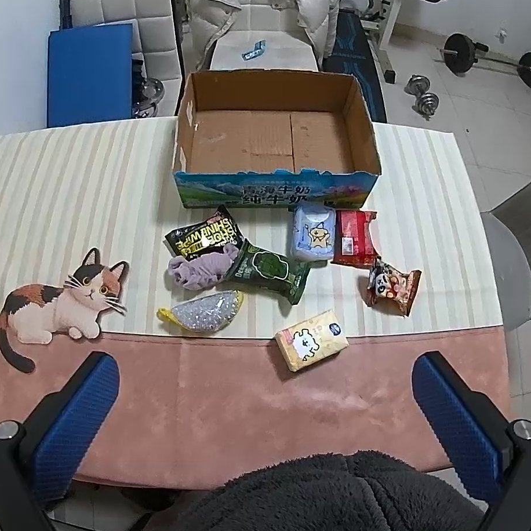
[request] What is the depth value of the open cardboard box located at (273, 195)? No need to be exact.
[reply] Roughly 23 inches.
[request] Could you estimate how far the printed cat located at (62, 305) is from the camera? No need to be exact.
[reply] 21 inches or so.
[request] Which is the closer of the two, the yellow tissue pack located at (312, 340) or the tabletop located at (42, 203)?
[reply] The yellow tissue pack.
